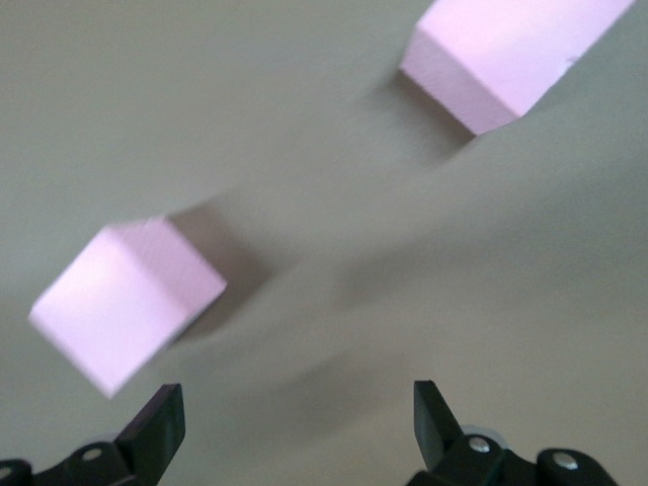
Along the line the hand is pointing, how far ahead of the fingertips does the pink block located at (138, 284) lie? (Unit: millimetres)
31

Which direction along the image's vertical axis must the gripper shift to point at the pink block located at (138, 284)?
up

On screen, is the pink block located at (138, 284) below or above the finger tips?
above

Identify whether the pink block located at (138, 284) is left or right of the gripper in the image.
left

